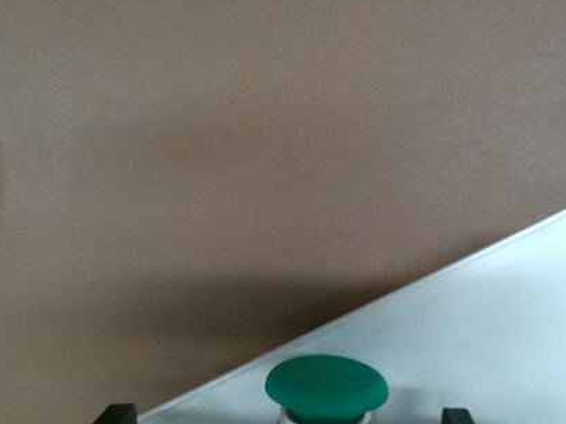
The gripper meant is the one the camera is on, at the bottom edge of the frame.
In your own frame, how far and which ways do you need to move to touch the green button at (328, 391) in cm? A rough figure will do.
1 centimetre right, 1 centimetre up and 0 centimetres forward
